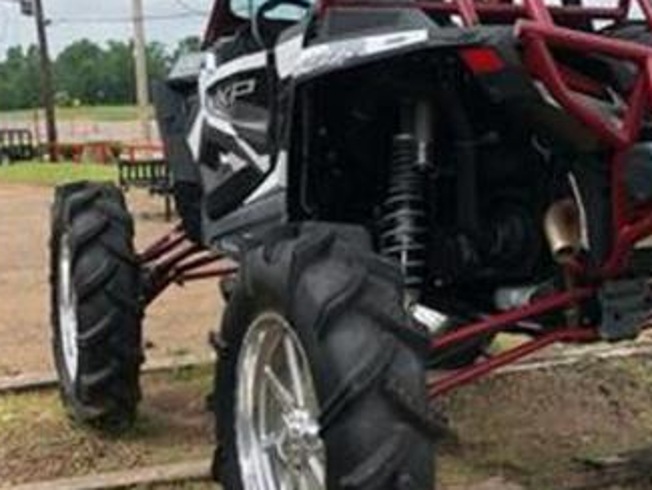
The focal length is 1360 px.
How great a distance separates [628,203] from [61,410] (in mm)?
3800

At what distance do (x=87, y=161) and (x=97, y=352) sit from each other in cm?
3610

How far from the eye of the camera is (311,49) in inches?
174

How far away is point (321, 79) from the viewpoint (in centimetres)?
443

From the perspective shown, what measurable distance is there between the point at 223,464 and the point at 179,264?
2.76 meters

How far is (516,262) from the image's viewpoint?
4673 mm

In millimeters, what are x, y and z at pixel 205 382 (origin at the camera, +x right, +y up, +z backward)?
(-641, -737, -7364)

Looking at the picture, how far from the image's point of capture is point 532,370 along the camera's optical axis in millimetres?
7047

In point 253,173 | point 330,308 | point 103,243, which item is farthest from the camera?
point 103,243

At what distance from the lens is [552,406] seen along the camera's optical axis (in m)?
6.45

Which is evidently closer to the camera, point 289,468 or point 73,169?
point 289,468

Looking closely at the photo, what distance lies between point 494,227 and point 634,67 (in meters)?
0.92

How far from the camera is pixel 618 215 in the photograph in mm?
3876

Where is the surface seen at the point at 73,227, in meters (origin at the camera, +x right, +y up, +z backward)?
(-1.15, 0.08, -6.40)

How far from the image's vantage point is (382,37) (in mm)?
4053

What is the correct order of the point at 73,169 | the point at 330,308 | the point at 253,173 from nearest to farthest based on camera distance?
the point at 330,308 < the point at 253,173 < the point at 73,169

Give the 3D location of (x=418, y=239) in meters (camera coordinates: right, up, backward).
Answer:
(0.31, 0.02, -4.57)

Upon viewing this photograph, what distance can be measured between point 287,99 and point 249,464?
4.06 ft

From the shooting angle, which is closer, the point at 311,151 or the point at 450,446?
the point at 311,151

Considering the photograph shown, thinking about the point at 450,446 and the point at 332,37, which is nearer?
the point at 332,37

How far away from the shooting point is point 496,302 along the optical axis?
15.6ft

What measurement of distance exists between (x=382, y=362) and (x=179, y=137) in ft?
10.3

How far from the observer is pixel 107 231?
20.7 ft
